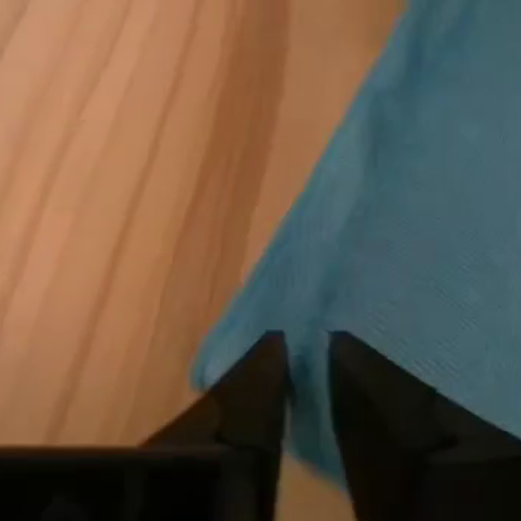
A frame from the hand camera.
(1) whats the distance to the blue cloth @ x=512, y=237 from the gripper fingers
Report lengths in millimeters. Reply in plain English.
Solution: Straight-line range from the fingertips to the blue cloth @ x=512, y=237: 92mm.
